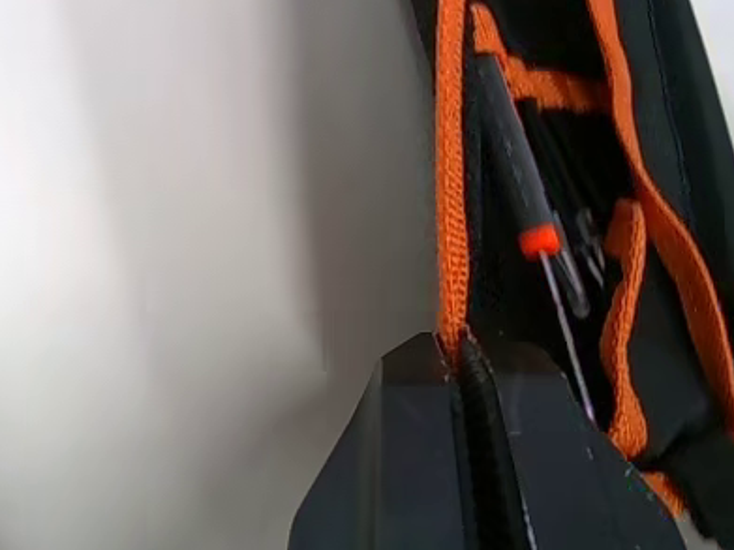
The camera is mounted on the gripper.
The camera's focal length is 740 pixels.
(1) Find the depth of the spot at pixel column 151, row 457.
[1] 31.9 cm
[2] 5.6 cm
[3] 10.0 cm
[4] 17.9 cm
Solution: 3
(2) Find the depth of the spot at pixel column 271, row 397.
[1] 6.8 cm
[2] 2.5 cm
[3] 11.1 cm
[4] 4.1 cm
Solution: 3
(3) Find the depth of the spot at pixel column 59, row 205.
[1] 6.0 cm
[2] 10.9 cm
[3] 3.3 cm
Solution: 2
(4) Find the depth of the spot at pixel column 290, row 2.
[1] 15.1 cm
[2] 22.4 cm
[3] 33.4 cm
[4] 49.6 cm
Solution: 1
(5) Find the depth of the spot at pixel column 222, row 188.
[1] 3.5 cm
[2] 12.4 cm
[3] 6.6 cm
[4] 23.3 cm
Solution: 2
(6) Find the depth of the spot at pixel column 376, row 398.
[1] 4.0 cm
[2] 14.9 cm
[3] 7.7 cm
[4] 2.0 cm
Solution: 3
